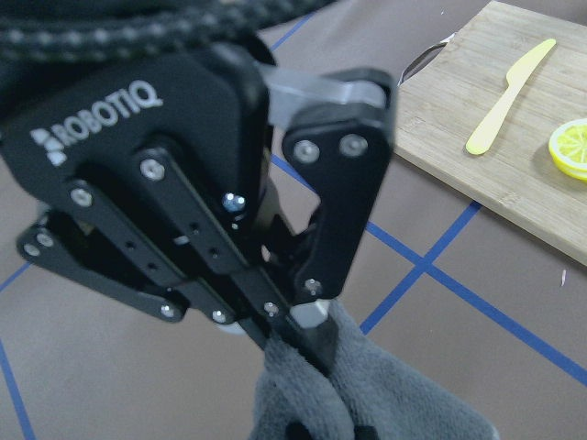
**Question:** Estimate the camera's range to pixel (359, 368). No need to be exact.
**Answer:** About 16 cm from the camera.

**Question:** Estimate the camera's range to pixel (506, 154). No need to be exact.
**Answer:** About 41 cm from the camera.

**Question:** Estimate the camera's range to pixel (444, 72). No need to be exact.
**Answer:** About 49 cm from the camera.

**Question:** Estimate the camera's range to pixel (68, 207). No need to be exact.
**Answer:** About 12 cm from the camera.

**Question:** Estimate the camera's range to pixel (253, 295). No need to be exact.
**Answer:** About 14 cm from the camera.

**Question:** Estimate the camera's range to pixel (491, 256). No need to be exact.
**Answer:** About 38 cm from the camera.

